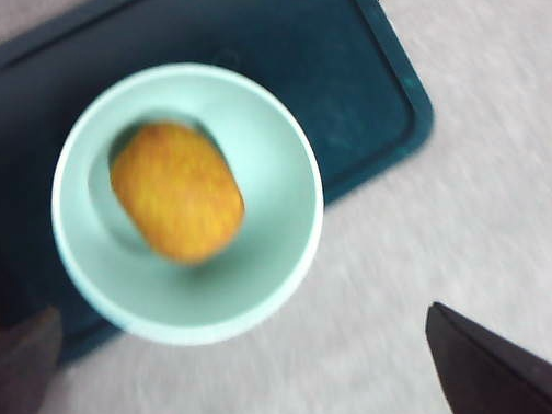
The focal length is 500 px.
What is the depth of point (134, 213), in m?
0.240
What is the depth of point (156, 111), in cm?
25.3
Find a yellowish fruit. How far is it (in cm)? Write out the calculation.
Location: (177, 192)
Edge pixels: (137, 130), (219, 250)
Size in the image = sqrt((219 - 137)^2 + (250 - 130)^2) = 145 px
Actual size: about 7.2 cm
Depth = focal length * actual size / size in the image = 500 * 7.2 / 145 = 24.8 cm
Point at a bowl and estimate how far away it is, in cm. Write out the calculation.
Location: (292, 254)
Edge pixels: (52, 204), (322, 204)
Size in the image = 322 - 52 = 270 px
Actual size: about 12.4 cm
Depth = focal length * actual size / size in the image = 500 * 12.4 / 270 = 23.0 cm
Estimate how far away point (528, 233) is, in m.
0.313
